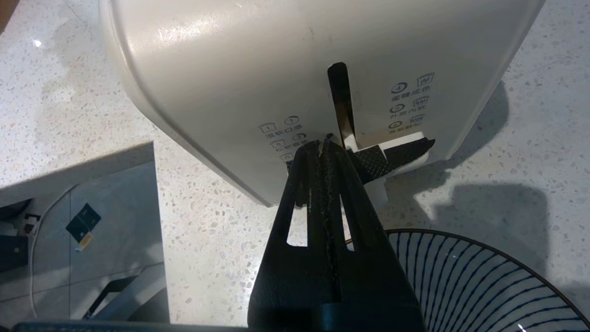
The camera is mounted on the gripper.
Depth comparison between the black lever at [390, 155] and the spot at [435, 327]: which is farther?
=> the spot at [435, 327]
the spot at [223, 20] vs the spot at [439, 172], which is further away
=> the spot at [439, 172]
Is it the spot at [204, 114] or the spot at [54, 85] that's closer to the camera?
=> the spot at [204, 114]
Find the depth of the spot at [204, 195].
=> ~24.6cm
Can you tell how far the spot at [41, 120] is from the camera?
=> ~29.9cm
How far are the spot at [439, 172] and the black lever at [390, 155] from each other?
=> ~11.6cm
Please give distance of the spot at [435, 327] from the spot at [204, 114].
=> ~17.9cm
